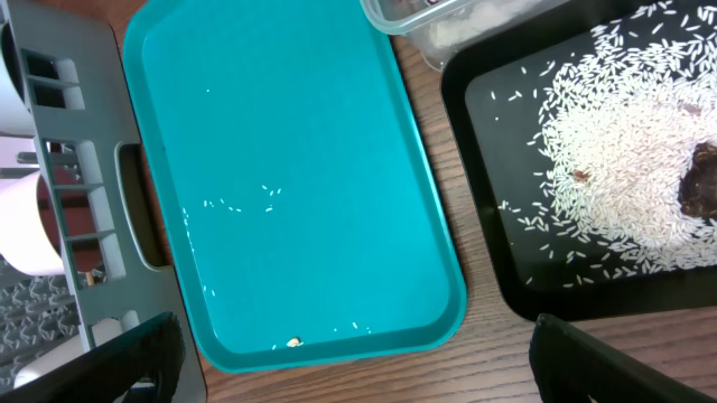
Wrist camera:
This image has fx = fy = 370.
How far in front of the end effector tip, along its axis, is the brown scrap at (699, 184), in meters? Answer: The brown scrap at (699, 184) is 0.134 m ahead.
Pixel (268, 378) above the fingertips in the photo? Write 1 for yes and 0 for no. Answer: 0.
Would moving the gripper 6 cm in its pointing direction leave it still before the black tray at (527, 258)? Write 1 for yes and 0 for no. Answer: 1
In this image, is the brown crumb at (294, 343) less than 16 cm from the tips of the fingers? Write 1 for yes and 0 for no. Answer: 0
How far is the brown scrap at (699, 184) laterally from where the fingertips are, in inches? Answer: Just about 8.2 in to the right.
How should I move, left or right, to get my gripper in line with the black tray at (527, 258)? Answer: Right for the black tray at (527, 258).
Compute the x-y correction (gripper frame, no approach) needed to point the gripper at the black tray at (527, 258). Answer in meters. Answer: It's 0.125 m to the right and 0.078 m down.
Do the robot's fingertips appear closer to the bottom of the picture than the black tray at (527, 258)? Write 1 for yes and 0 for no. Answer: 1.
